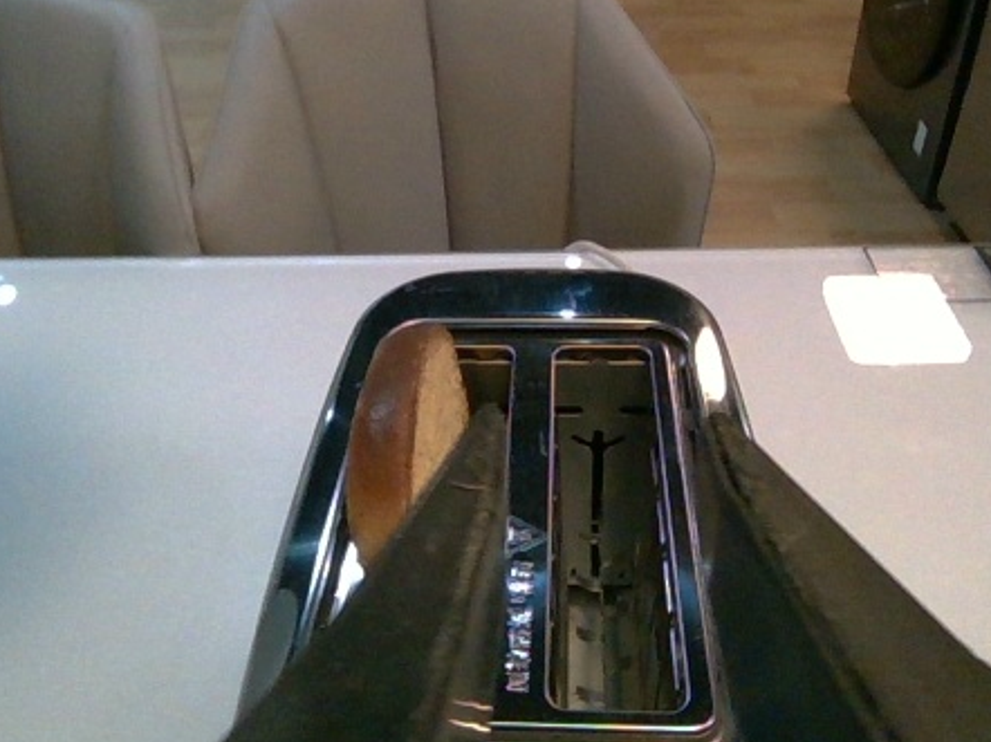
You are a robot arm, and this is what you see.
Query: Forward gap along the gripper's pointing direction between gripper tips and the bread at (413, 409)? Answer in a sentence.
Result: That'd be 12.1 centimetres.
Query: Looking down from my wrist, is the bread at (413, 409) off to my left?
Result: yes
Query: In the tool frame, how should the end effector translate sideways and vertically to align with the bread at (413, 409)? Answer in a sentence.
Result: It's 4.0 centimetres to the left and 10.0 centimetres down in the gripper's frame.
